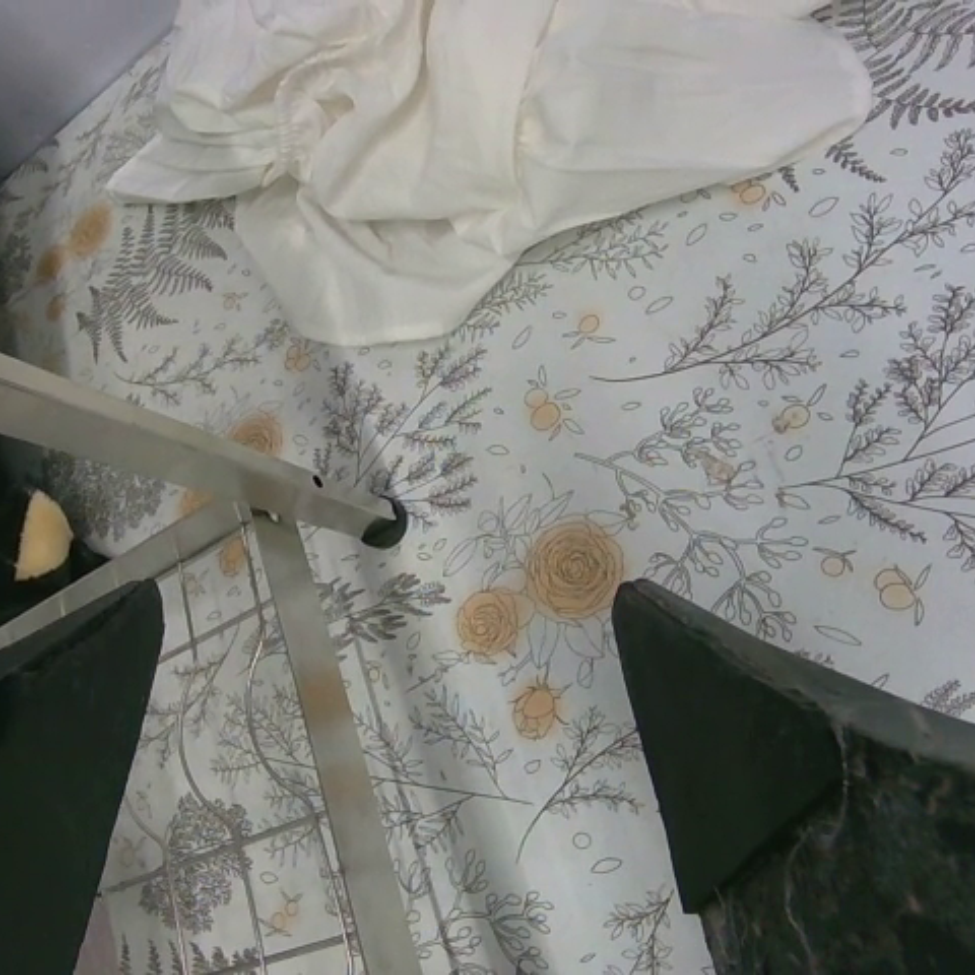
- the cloth at 401,143 sideways distance from gripper: Right by 0.3 centimetres
- axial distance tip to the cloth at 401,143: 26.4 centimetres
